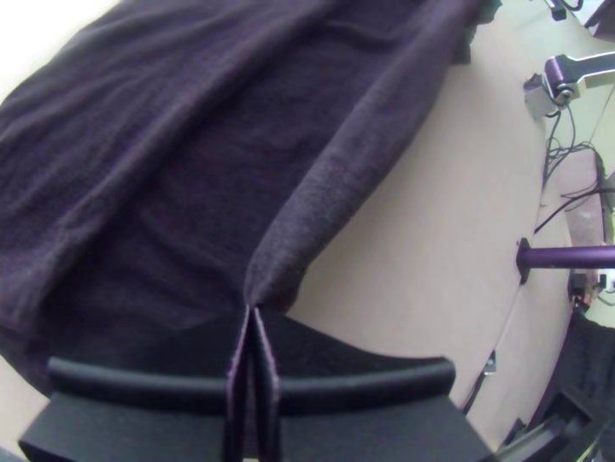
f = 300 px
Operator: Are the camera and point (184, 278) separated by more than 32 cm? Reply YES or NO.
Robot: NO.
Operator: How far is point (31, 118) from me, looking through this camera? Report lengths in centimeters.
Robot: 12.9 cm.
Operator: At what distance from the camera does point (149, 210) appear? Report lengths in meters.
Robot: 0.165 m.
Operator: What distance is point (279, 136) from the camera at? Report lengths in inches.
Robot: 8.2 in.
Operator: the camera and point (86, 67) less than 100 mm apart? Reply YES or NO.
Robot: NO.
